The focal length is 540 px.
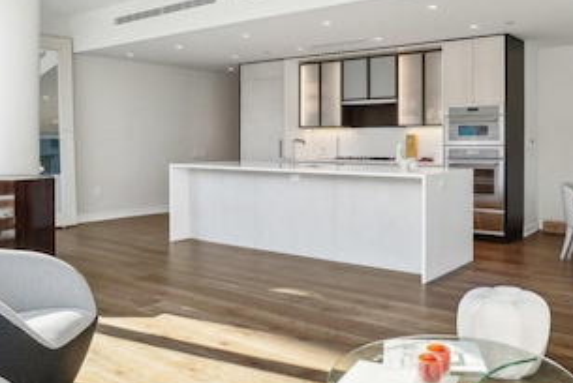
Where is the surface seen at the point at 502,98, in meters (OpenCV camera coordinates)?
(2.62, -1.12, 6.18)

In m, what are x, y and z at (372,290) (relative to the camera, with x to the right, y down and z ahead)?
(0.71, 0.77, 4.38)

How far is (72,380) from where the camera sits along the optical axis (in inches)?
111

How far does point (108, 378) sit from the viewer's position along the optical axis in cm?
304

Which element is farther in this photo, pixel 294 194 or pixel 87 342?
pixel 294 194

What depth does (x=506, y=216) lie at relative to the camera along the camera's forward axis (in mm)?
6297

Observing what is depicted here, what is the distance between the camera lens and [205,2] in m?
6.17

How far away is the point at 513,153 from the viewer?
6397mm

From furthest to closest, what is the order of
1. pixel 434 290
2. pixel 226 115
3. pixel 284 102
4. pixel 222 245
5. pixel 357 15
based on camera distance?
pixel 226 115 > pixel 284 102 > pixel 222 245 > pixel 357 15 > pixel 434 290

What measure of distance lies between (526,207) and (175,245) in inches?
175

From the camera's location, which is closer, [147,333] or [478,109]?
[147,333]

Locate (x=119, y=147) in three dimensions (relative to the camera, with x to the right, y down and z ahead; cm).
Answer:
(-256, -74, 890)

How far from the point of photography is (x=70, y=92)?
26.7ft

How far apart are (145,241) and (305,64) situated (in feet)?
11.7

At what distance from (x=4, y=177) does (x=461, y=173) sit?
13.6ft

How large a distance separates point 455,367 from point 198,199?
498cm

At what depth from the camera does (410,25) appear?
580cm

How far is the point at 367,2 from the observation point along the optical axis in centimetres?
485

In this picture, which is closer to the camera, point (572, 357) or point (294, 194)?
point (572, 357)

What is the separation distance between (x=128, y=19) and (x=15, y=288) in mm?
5231

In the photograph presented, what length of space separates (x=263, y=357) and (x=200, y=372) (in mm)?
356

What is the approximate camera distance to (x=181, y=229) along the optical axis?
22.1 ft

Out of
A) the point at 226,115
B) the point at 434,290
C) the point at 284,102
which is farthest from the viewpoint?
the point at 226,115
